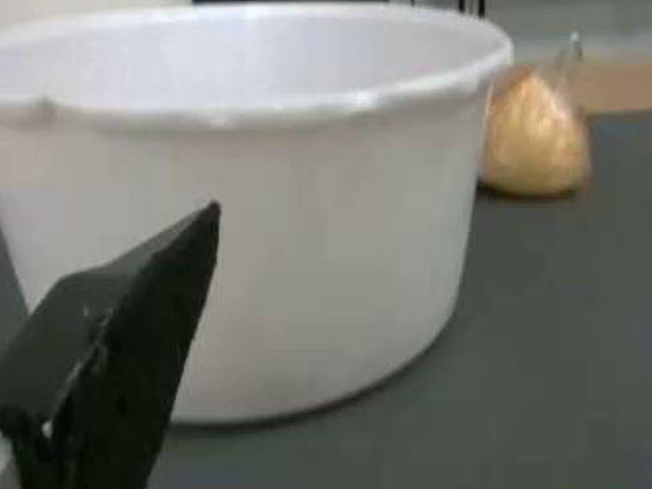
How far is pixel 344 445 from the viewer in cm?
23.5

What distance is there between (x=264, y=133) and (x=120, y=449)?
0.108 metres

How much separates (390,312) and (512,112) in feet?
0.642

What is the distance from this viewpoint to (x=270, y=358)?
0.231m

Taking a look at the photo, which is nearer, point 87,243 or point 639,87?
point 87,243

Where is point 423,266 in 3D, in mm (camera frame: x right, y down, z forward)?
(39, 6, 247)

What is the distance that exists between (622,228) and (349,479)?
0.769ft

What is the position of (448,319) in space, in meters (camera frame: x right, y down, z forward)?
(0.056, 0.025, 0.286)

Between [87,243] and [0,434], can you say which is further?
[87,243]

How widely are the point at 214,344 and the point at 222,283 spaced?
1.9 centimetres

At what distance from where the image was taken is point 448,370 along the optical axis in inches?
10.48

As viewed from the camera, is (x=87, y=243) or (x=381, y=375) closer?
(x=87, y=243)

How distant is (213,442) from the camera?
0.789 ft

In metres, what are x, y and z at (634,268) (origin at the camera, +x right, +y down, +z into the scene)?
(0.167, 0.010, 0.326)

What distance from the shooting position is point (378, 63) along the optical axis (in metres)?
0.364

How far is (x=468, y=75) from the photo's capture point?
215 mm

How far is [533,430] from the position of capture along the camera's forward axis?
0.233 meters

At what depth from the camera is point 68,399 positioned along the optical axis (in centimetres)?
8.6

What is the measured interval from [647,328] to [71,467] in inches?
10.45

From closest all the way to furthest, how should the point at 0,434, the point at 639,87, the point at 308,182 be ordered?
1. the point at 0,434
2. the point at 308,182
3. the point at 639,87

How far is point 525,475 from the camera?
0.216m

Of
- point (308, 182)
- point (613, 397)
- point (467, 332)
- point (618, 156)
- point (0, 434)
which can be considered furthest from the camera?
point (618, 156)
